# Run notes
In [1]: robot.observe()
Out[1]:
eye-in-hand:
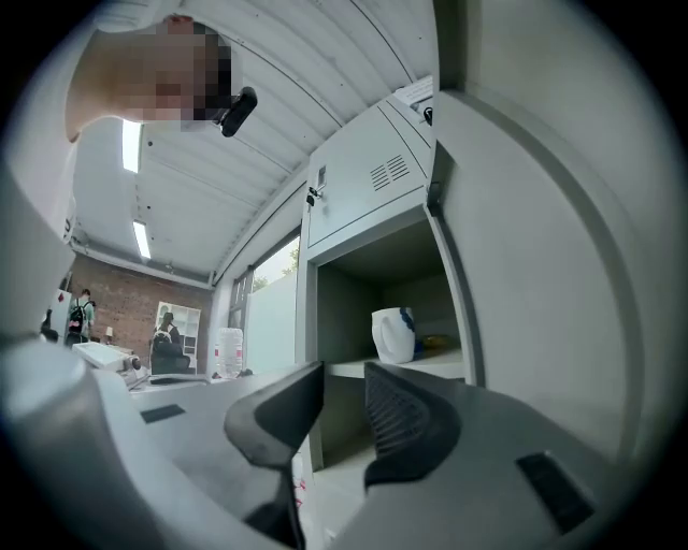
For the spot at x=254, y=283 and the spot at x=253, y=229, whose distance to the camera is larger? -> the spot at x=254, y=283
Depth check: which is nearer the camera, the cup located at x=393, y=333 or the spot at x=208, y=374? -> the cup located at x=393, y=333
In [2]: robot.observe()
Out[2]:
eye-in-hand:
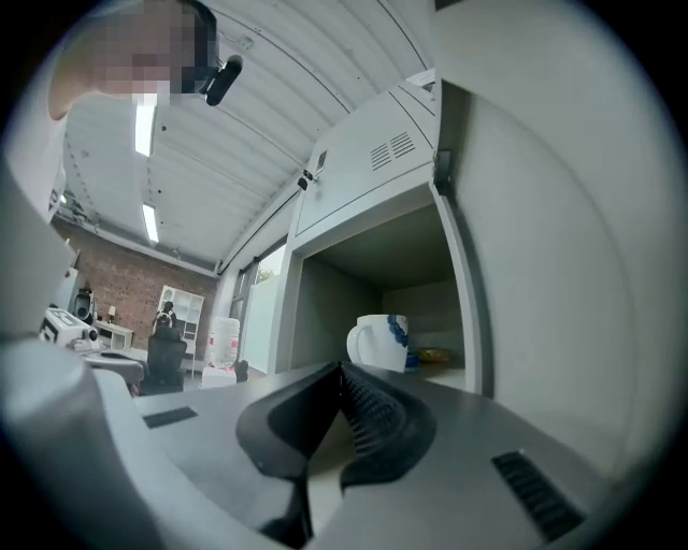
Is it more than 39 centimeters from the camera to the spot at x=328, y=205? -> no
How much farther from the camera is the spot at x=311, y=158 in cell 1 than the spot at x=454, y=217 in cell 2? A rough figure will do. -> 39 centimeters
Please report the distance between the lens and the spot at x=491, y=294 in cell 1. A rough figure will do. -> 10 centimeters
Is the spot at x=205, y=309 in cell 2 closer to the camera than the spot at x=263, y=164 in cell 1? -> no
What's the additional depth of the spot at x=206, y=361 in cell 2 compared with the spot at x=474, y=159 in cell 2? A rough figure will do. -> 289 centimeters
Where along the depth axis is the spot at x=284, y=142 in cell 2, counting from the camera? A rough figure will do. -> 125 centimeters
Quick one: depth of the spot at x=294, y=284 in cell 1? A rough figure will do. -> 169 centimeters
